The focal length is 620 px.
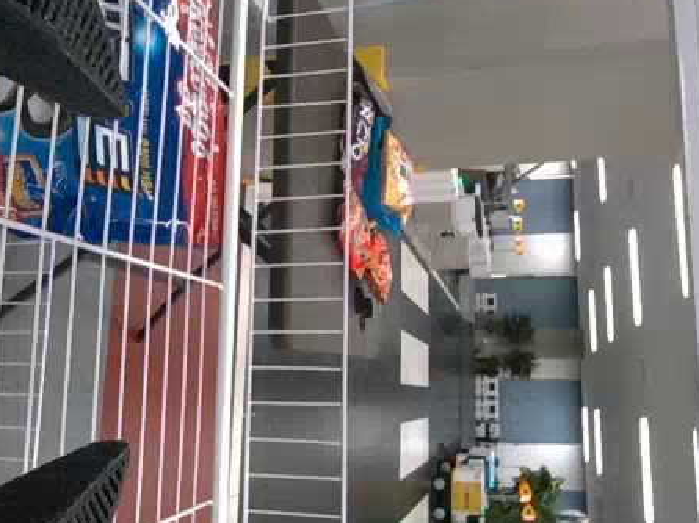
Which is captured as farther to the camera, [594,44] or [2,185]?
[594,44]

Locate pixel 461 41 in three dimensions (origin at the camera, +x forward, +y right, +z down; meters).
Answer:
(1.697, 0.309, -0.606)

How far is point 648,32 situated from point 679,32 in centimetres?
128.7

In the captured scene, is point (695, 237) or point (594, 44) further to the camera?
point (594, 44)

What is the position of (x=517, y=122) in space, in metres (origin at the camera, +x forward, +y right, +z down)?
(2.016, 0.553, -0.456)

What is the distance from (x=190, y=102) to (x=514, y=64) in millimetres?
1401

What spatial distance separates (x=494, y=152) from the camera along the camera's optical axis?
2264mm

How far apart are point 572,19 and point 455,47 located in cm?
31.3

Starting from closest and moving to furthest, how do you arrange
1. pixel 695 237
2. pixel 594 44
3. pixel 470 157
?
pixel 695 237 → pixel 594 44 → pixel 470 157

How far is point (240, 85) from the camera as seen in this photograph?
52.3 centimetres

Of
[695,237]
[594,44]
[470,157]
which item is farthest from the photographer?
[470,157]

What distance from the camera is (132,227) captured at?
454mm

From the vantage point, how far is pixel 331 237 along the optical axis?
137.4 centimetres

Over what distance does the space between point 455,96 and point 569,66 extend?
0.343m

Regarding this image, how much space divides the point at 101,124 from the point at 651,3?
155.7 centimetres

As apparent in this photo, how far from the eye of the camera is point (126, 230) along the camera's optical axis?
452 mm

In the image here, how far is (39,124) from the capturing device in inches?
16.54

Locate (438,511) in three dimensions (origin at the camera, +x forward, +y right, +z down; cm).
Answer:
(769.9, 112.4, 318.0)

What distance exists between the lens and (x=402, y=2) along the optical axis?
1.742 meters

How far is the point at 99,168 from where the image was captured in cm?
43.5

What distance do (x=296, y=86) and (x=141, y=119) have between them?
0.809m

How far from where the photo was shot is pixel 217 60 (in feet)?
1.640
